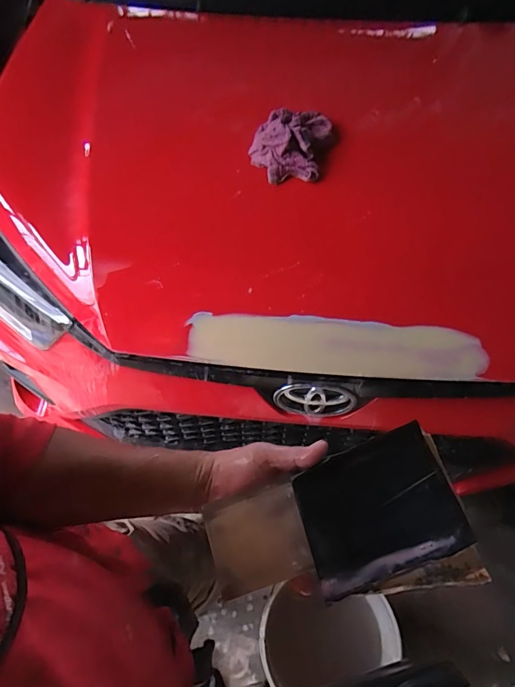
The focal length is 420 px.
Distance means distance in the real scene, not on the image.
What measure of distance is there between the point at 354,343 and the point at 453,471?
48.0cm

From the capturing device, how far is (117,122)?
126.6 cm

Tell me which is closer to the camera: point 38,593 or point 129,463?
point 38,593

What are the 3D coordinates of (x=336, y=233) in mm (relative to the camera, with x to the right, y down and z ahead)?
(126, -174, 666)

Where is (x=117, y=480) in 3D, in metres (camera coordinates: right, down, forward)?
(-0.138, 0.135, 0.411)

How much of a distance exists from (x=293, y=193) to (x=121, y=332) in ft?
1.169

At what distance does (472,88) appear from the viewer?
806 mm

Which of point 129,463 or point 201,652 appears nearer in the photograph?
point 129,463

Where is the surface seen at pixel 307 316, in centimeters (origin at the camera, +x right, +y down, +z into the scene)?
(7.5, -4.1, 63.0)

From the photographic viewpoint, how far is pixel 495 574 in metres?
1.258

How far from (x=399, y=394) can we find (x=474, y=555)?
1.099 ft

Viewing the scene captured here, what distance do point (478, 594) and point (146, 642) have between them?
1250 millimetres

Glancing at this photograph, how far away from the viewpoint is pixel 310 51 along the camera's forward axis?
1147 millimetres

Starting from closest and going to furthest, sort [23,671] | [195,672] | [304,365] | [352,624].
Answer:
[23,671]
[195,672]
[304,365]
[352,624]

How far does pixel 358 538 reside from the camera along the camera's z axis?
375 mm

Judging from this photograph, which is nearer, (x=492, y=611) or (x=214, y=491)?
(x=214, y=491)

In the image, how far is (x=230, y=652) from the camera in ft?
3.748

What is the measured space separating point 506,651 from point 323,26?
1734 mm

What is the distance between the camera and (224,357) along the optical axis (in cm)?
65.1

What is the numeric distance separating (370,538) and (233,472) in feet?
0.459

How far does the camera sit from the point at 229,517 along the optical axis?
1.308ft

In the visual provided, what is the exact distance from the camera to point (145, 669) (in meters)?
0.329

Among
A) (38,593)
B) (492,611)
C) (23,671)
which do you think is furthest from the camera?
(492,611)
